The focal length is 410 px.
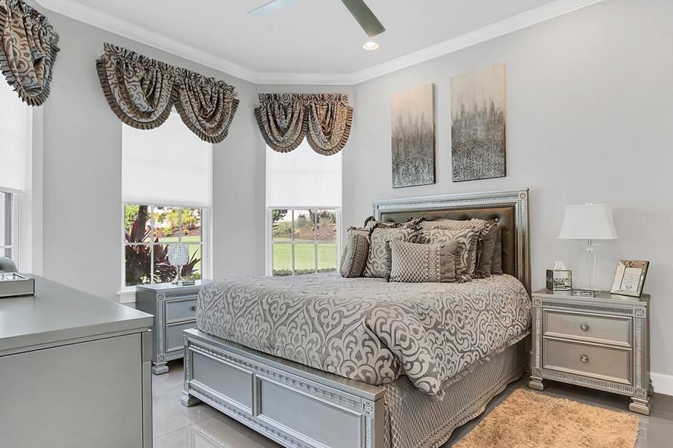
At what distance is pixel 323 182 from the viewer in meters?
4.86

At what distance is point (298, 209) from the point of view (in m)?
4.85

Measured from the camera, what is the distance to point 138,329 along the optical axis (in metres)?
0.94

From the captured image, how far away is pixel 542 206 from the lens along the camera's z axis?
3.34 m

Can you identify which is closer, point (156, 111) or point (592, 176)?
point (592, 176)

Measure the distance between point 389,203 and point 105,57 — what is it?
9.46 feet

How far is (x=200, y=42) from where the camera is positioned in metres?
4.07

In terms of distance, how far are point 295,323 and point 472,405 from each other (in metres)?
1.19

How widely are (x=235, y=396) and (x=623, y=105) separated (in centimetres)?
337

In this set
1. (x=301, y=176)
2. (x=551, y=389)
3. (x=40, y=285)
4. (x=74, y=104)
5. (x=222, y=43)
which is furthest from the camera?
(x=301, y=176)

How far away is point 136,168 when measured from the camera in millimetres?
3866

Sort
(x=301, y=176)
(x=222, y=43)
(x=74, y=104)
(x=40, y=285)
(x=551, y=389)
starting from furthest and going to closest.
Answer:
(x=301, y=176) → (x=222, y=43) → (x=74, y=104) → (x=551, y=389) → (x=40, y=285)

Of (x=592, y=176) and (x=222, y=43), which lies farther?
(x=222, y=43)

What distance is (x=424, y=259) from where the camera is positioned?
282 cm

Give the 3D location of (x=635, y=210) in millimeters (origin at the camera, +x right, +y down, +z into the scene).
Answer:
(2188, -96, 2867)

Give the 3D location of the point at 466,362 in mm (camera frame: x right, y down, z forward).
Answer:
(691, 739, 2109)

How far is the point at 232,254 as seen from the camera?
4.56 meters

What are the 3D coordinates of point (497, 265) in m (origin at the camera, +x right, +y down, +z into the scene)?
(1.36, 0.35, 3.35)

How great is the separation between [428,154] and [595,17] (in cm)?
172

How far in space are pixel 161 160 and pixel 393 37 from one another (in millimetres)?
2536

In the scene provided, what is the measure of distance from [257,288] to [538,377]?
2.10 meters

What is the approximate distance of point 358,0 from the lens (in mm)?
2621

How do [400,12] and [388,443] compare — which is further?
[400,12]
